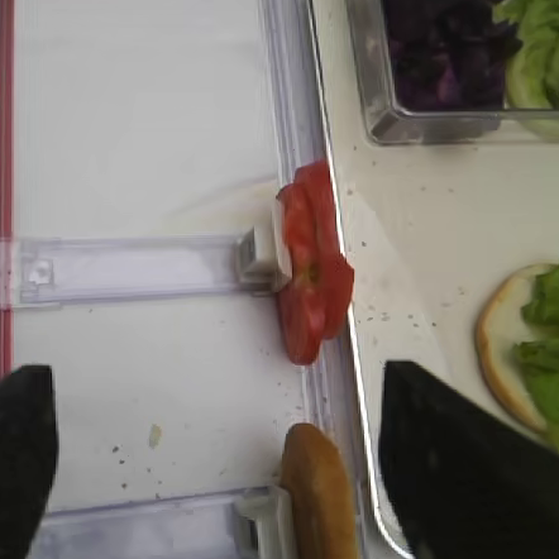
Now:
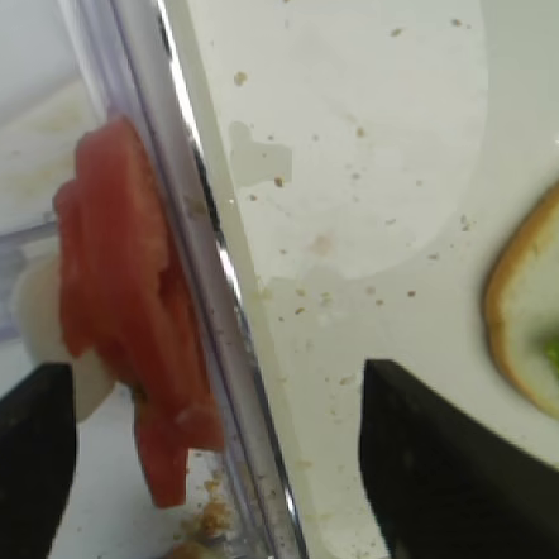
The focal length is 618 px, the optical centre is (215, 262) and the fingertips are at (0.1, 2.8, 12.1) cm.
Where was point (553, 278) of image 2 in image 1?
[511, 319]
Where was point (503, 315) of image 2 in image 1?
[487, 336]
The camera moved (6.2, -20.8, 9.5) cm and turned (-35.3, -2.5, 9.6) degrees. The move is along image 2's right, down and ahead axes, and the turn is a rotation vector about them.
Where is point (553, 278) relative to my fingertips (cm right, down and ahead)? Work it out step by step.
Match in image 1: (511, 319)
Lens distortion: small
Corrected for the turn = (511, 319) rotated by (35.3, 2.5, -9.6) degrees = (573, -167)
Shift in y = -167 - 278 = -445 px
Pixels from centre = -167 - 262 = -429 px
Depth = (focal length · move down - pixels from centre · move ahead) / shift = (618 · (-20.8) - (-429) · 9.5) / (-445) = (-12854.4 - (-4075.5)) / (-445) = -8778.9 / (-445) = 19.7 cm
Right of the camera = (x - centre x) · depth / focal length = (553 - 215) · 19.7 / 618 = 10.8 cm
Down from the camera = (y - centre y) · depth / focal length = (278 - 262) · 19.7 / 618 = 0.5 cm
Offset = (right, down, depth) - fingertips = (10.8, 0.5, 19.7) - (0.1, 2.8, 12.1) = (10.7, -2.3, 7.6) cm
Between the fingers? no
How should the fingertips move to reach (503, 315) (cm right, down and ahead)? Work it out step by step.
Match in image 1: (487, 336)
Lens distortion: small
Corrected for the turn = (487, 336) rotated by (35.3, 2.5, -9.6) degrees = (541, -137)
Shift in y = -137 - 315 = -452 px
Pixels from centre = -137 - 262 = -399 px
Depth = (focal length · move down - pixels from centre · move ahead) / shift = (618 · (-20.8) - (-399) · 9.5) / (-452) = (-12854.4 - (-3790.5)) / (-452) = -9063.9 / (-452) = 20.1 cm
Right of the camera = (x - centre x) · depth / focal length = (503 - 215) · 20.1 / 618 = 9.4 cm
Down from the camera = (y - centre y) · depth / focal length = (315 - 262) · 20.1 / 618 = 1.7 cm
Offset = (right, down, depth) - fingertips = (9.4, 1.7, 20.1) - (0.1, 2.8, 12.1) = (9.3, -1.1, 8.0) cm
Between the fingers? no
